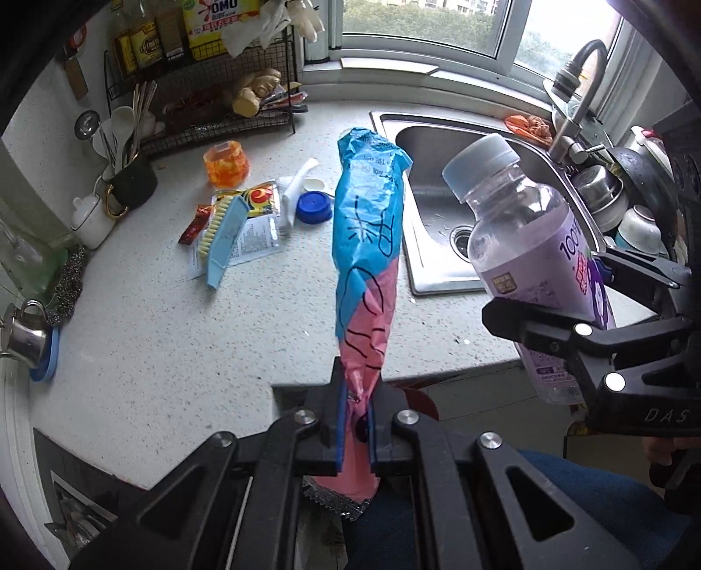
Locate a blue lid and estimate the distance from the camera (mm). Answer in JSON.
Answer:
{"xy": [314, 206], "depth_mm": 300}

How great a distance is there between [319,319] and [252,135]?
0.375m

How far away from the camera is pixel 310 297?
271mm

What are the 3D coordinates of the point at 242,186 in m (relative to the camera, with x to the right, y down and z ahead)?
(-0.162, -0.158, 0.338)

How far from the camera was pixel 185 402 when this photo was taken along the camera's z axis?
217 millimetres

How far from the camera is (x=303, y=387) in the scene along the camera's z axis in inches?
9.35

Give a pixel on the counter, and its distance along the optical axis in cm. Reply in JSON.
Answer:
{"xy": [175, 351], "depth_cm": 23.8}

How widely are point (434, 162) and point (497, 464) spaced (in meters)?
0.586

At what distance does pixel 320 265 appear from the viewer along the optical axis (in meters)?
0.286

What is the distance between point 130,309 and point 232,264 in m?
0.158

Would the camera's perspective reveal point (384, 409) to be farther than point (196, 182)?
No

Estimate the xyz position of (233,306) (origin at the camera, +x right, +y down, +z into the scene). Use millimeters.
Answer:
(-128, 11, 262)

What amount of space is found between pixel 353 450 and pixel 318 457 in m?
0.028

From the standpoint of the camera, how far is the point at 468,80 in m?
0.431

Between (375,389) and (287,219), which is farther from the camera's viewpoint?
(287,219)

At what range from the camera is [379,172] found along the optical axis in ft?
0.373

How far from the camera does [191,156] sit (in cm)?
37.4

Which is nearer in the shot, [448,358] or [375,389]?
[375,389]

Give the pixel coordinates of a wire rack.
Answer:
[210, 119]

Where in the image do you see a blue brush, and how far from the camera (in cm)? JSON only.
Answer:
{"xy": [221, 239], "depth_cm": 26.1}

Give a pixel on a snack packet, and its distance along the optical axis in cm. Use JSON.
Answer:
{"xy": [259, 206], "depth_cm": 31.2}

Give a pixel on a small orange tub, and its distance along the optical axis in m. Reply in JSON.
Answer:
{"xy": [227, 162], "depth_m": 0.296}

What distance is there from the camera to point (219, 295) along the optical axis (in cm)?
26.6
